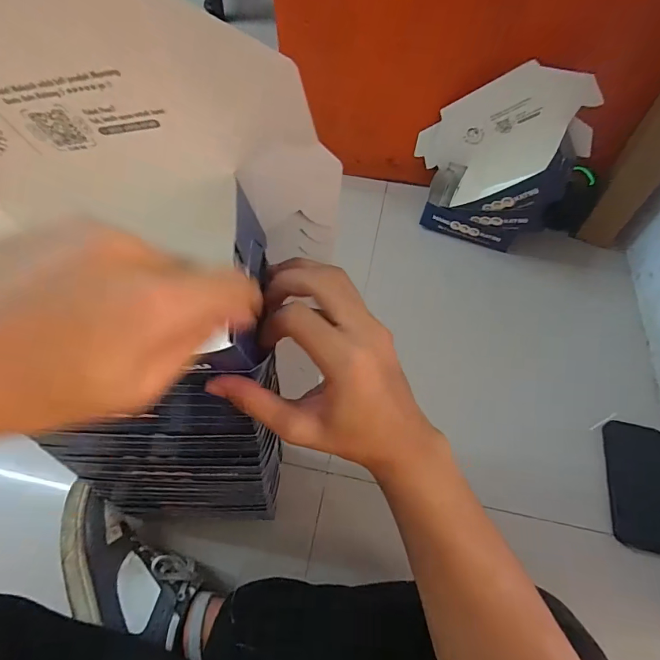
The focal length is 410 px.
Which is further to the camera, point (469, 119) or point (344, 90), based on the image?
point (344, 90)

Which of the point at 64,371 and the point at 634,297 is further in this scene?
the point at 634,297

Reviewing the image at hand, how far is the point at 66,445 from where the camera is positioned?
0.351 meters

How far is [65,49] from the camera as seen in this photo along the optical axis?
192 mm

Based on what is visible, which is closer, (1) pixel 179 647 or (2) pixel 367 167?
(1) pixel 179 647

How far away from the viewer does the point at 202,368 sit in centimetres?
23.5

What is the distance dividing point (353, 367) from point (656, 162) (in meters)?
0.774

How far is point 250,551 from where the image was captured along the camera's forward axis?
1.755 ft

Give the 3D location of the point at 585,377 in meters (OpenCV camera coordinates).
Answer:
(0.430, 0.080, 0.691)

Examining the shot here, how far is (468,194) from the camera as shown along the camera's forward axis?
85.2 centimetres

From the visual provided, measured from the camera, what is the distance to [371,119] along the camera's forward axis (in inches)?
35.78

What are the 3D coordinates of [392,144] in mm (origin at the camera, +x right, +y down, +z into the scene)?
(142, -422, 934)

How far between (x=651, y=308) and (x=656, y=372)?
0.125 meters

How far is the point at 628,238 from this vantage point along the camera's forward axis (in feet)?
2.635

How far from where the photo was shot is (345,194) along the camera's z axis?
2.972ft

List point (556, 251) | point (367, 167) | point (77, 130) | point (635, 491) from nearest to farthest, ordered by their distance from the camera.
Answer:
point (77, 130) → point (635, 491) → point (556, 251) → point (367, 167)

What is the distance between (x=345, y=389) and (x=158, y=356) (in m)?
0.100

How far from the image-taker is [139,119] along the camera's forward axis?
0.220m

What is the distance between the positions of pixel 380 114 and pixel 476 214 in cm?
33.9

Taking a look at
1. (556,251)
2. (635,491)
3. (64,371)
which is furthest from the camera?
(556,251)

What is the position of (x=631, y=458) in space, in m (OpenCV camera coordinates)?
(0.418, 0.178, 0.569)

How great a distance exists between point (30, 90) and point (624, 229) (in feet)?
3.141

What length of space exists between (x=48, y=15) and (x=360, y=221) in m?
0.706
